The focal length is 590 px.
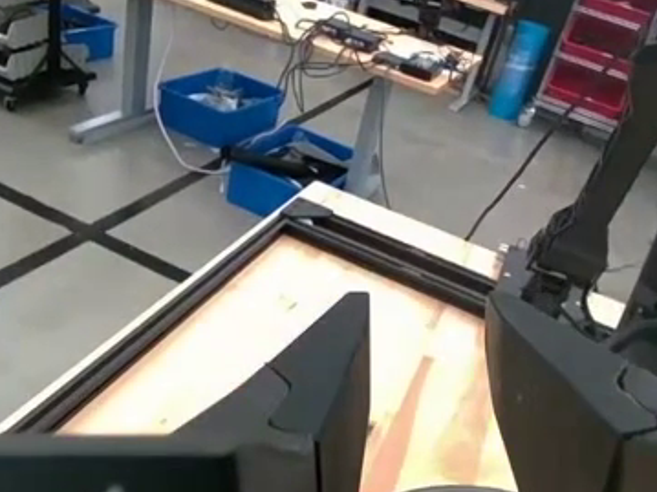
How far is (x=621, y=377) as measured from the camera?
0.070m

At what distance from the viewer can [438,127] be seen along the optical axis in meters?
3.987

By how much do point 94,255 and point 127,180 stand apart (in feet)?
1.804

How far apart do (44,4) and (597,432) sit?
3.208 metres

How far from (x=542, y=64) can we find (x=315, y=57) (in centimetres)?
284.7

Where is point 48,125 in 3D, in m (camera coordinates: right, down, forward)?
(-1.278, -0.557, 2.795)

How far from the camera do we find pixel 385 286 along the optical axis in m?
0.792

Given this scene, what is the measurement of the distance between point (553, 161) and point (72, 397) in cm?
389.3

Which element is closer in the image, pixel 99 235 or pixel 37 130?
pixel 99 235

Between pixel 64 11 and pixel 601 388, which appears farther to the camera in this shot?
pixel 64 11

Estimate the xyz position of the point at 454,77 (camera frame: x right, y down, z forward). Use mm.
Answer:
(452, -601, 2060)

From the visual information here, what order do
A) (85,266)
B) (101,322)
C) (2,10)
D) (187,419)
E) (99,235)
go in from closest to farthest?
(187,419) → (101,322) → (85,266) → (99,235) → (2,10)

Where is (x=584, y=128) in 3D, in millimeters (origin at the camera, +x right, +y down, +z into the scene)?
(1953, -891, 4327)

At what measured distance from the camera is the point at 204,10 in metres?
2.155

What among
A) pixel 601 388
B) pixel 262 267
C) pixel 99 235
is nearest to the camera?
pixel 601 388

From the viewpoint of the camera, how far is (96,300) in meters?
1.900

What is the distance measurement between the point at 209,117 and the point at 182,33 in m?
1.475

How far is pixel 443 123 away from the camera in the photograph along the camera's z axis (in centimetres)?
409.3

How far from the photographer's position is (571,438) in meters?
0.070

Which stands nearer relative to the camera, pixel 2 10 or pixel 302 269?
pixel 302 269

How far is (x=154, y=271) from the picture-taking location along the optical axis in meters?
2.079

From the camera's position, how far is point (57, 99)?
9.962 feet

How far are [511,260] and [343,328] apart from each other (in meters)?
0.811
